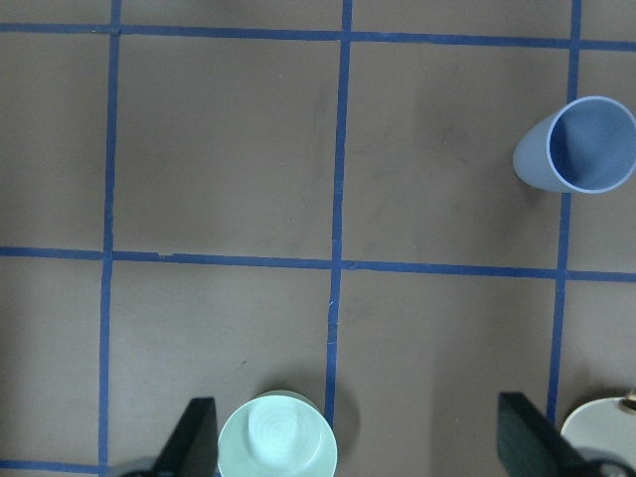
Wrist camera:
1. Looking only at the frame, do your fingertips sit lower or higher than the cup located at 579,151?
In the frame, the fingertips appear lower than the cup located at 579,151.
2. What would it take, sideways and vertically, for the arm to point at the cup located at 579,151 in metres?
0.241 m right and 0.114 m up.
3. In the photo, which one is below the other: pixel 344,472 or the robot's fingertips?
Pixel 344,472 appears below the robot's fingertips in the photo.
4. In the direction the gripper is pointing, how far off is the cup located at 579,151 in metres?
Estimated 0.309 m.
